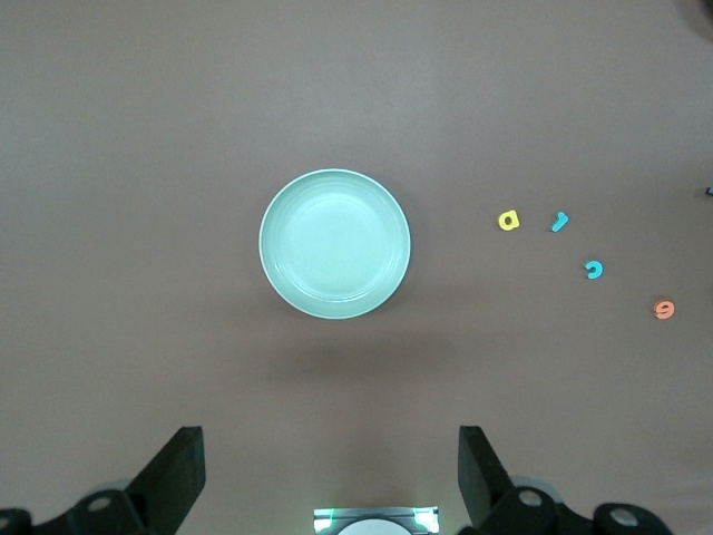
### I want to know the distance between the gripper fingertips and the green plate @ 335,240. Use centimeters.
My estimate: 43.4 centimeters.

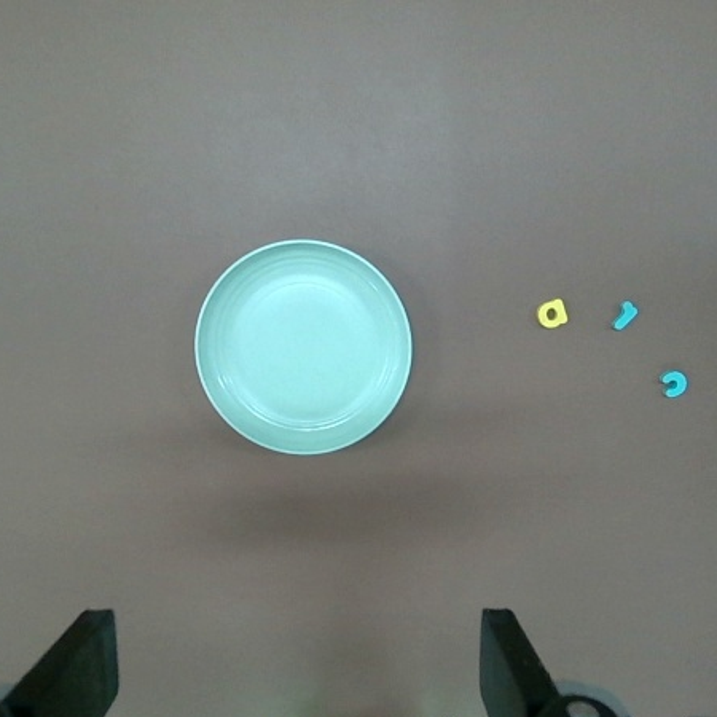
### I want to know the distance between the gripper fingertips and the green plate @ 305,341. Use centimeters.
My estimate: 43.4 centimeters.

